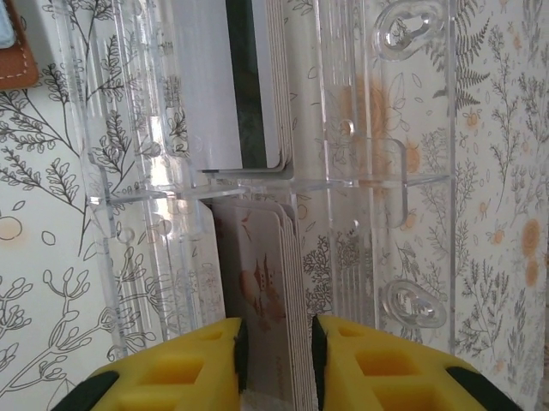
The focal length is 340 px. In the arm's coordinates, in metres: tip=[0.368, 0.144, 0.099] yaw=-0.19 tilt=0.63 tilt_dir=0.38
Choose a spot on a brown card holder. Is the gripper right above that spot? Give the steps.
Brown card holder: pixel (18, 66)
Spot straight below the gripper: (238, 300)
Error right in the image ≈ -0.060 m
Error up in the image ≈ 0.082 m
Image right, in the arm's axes = (cos(yaw), sin(yaw)) = (cos(-0.19), sin(-0.19)) = (0.982, -0.189)
Image up, in the arm's axes = (-sin(yaw), cos(yaw)) = (0.189, 0.982)
Move = error right × image right + error up × image up = -0.060 × (0.982, -0.189) + 0.082 × (0.189, 0.982) = (-0.043, 0.092) m
Target = tip + move = (0.368, 0.144) + (-0.043, 0.092) = (0.325, 0.236) m
Distance to move = √((-0.043)² + 0.092²) = 0.102 m
Lined up (within 0.02 m)? 0.102 ≥ 0.02, so no
